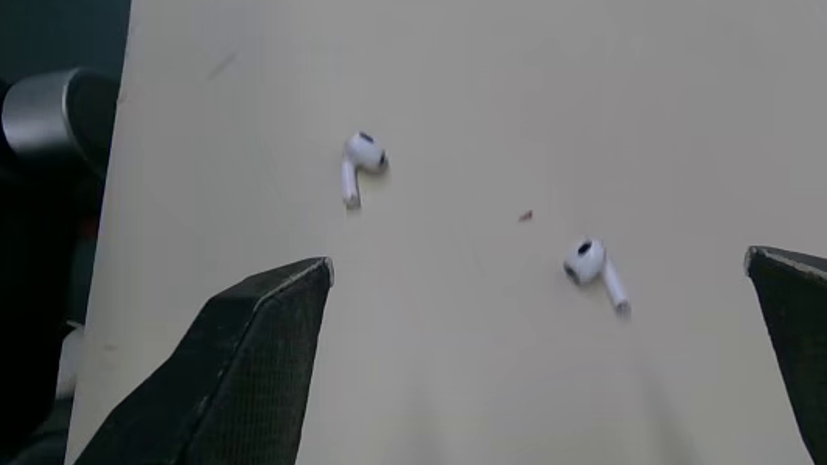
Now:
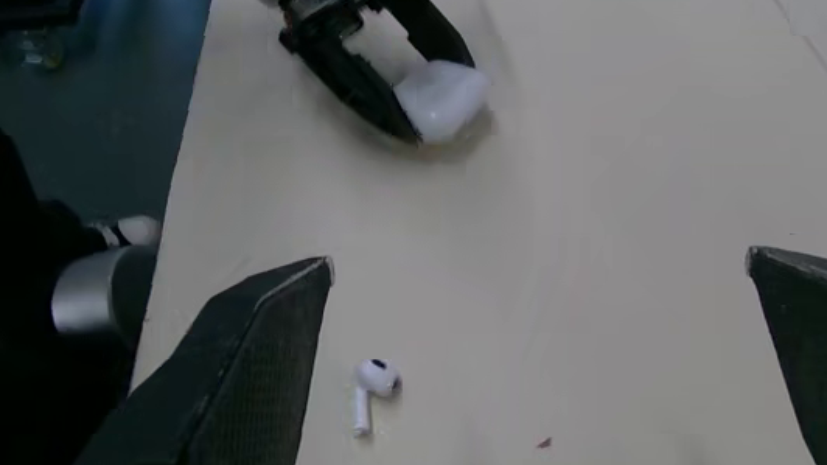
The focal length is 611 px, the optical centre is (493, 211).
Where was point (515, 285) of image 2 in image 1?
[496, 85]
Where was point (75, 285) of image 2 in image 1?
[24, 104]
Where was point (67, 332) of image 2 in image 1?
[18, 147]
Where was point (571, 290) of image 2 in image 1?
[550, 92]
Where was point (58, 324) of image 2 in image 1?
[7, 138]
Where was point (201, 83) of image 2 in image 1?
out of view
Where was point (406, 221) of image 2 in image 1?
[387, 23]
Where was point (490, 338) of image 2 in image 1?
[472, 129]
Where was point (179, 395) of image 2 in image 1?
on the gripper
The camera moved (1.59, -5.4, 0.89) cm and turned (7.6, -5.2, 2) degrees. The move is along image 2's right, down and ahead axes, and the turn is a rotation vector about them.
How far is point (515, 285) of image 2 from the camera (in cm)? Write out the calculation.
In image 1: (496, 85)
Lens distortion: small
With the camera's turn undone = (496, 85) rotated by (-7.6, 5.2, -2) degrees = (548, 166)
Disparity in y = 166 - 285 = -119 px
Pixels from centre = 166 - 211 = -45 px
Depth = (focal length * move down - pixels from centre * move ahead) / disparity = (611 * (-5.4) - (-45) * 0.89) / (-119) = (-3299.4 - (-40.05)) / (-119) = -3259.35 / (-119) = 27.4 cm
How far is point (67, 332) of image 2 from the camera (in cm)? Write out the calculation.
In image 1: (18, 147)
Lens distortion: small
With the camera's turn undone = (18, 147) rotated by (-7.6, 5.2, -2) degrees = (102, 244)
Disparity in y = 244 - 332 = -88 px
Pixels from centre = 244 - 211 = 33 px
Depth = (focal length * move down - pixels from centre * move ahead) / disparity = (611 * (-5.4) - 33 * 0.89) / (-88) = (-3299.4 - 29.37) / (-88) = -3328.77 / (-88) = 37.8 cm
